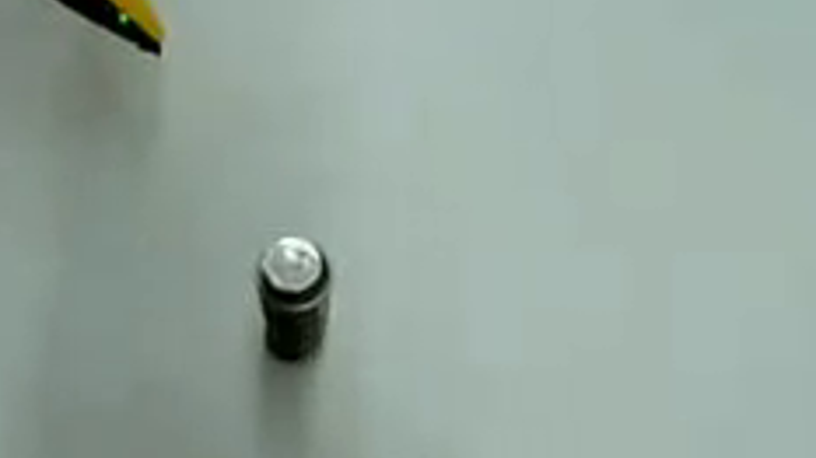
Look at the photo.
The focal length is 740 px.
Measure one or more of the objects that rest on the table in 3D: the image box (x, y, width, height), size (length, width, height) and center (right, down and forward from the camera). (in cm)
1. metal cylinder: [256, 238, 77, 126]; [1.5, 1.4, 5.8]; [-2.5, 2.1, 17.1] cm

